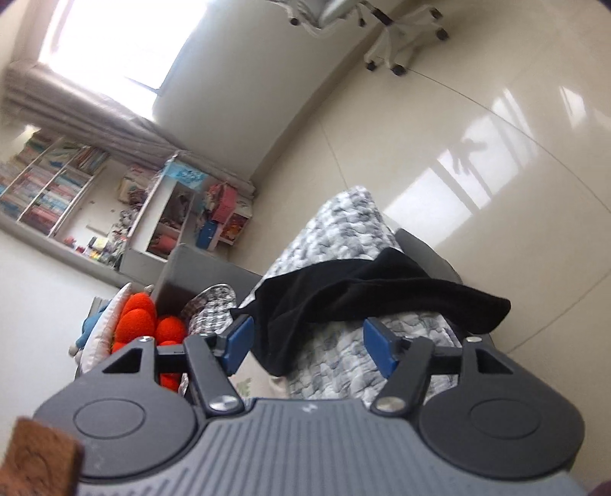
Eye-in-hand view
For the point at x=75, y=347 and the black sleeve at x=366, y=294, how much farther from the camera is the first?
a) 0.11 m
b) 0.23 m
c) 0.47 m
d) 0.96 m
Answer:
c) 0.47 m
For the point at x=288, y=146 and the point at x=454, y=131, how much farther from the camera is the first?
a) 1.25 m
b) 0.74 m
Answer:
a) 1.25 m
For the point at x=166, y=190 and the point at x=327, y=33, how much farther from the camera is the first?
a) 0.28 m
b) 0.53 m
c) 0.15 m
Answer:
b) 0.53 m
